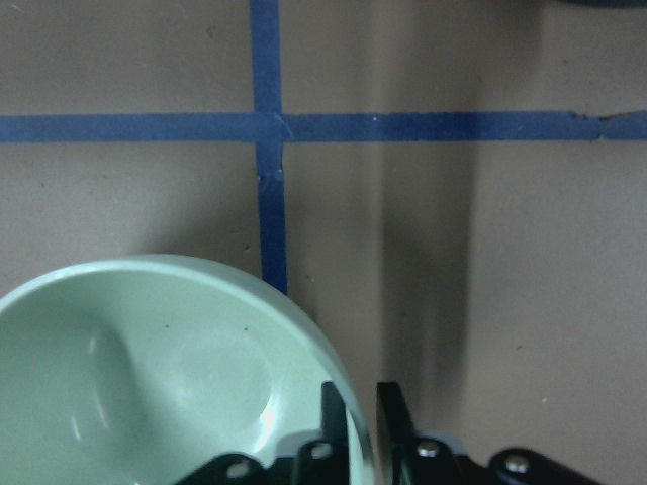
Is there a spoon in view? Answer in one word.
No

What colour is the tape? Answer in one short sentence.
The tape is blue.

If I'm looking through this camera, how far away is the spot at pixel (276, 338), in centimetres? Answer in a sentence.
That's 18.1 cm.

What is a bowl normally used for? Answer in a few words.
Holding or serving food.

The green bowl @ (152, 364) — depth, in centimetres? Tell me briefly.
Looks like 19.2 cm.

